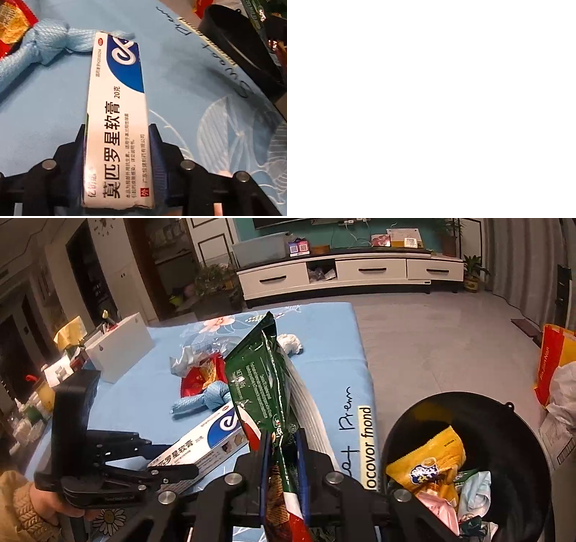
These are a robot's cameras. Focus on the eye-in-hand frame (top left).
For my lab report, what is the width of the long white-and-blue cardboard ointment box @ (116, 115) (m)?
It's about 0.039 m across.
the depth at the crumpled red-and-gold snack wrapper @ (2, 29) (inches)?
About 6.2 in from the camera.
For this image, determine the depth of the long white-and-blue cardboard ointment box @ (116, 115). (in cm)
Around 11.6 cm.
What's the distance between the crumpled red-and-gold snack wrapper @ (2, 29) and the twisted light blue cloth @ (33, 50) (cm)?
Roughly 5.5 cm in a straight line.
